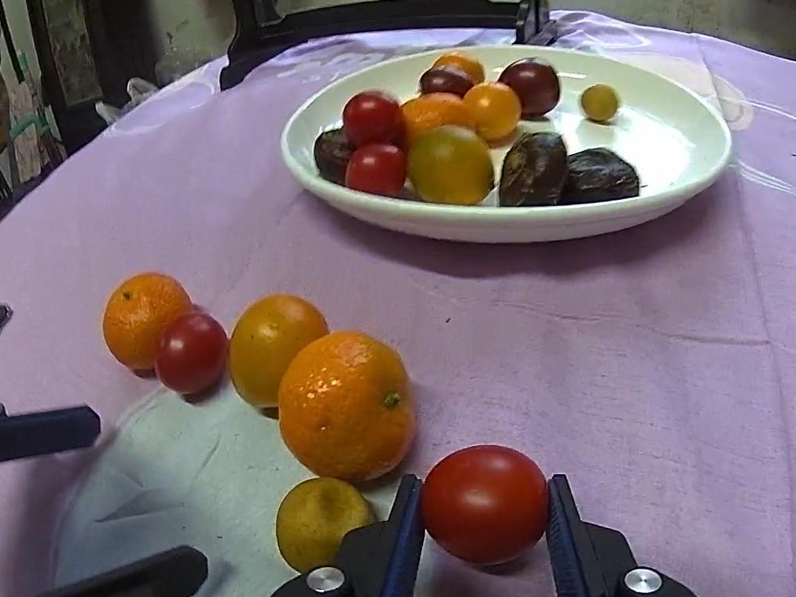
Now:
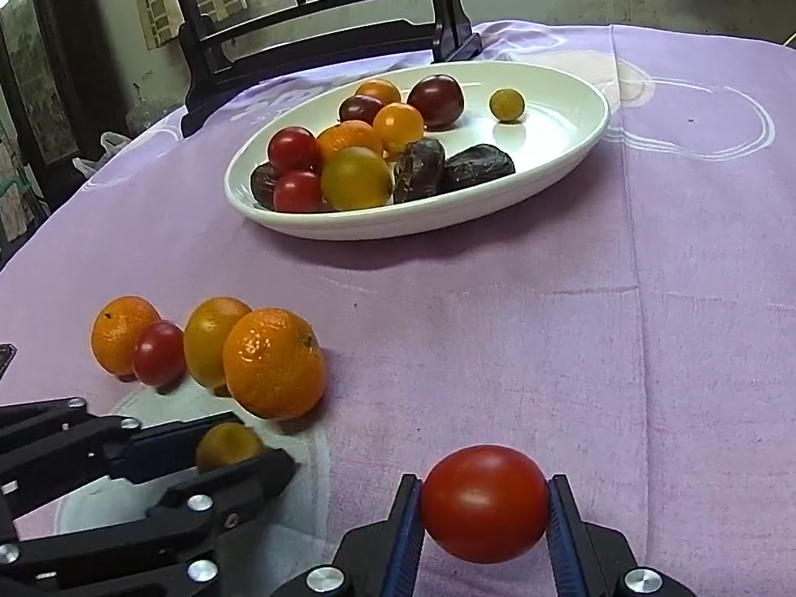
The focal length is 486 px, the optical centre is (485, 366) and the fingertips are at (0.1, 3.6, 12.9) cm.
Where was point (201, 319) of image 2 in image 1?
[259, 324]
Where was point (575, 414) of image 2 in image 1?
[720, 491]
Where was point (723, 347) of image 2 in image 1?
out of view
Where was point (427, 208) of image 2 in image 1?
[552, 218]
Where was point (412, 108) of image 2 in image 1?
[510, 91]
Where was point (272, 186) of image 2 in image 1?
[344, 158]
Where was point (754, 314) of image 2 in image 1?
out of view
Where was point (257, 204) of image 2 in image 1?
[322, 177]
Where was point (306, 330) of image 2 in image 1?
[395, 379]
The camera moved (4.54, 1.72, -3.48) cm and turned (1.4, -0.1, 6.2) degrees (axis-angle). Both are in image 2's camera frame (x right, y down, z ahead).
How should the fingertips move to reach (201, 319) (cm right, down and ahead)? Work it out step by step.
Same point in image 1: (259, 324)
Lens distortion: too large to triangulate
Depth by eye: about 17.9 cm
Right of the camera: about -12.0 cm
Down from the camera: about -2.0 cm
From the fingertips = (right, down, depth) - fingertips = (-12.0, -2.0, 17.9) - (0.1, 3.6, 12.9) = (-12.1, -5.6, 5.0) cm
Between the fingers? no
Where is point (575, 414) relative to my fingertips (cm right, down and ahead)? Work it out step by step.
Same point in image 1: (720, 491)
Lens distortion: too large to triangulate
Depth by eye: about 16.8 cm
Right of the camera = (x - centre x) * depth / focal length = (575 - 485) * 16.8 / 486 = 3.1 cm
Down from the camera = (y - centre y) * depth / focal length = (414 - 366) * 16.8 / 486 = 1.7 cm
From the fingertips = (right, down, depth) - fingertips = (3.1, 1.7, 16.8) - (0.1, 3.6, 12.9) = (3.0, -1.9, 3.9) cm
Between the fingers? no
